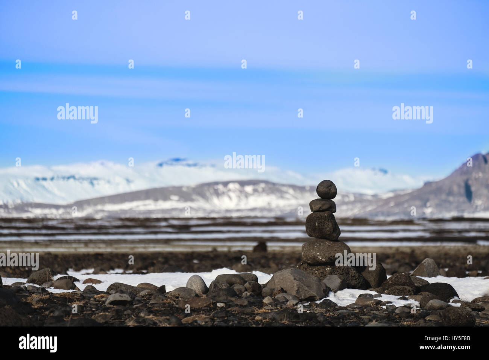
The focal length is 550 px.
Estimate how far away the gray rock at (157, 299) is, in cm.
1441.0
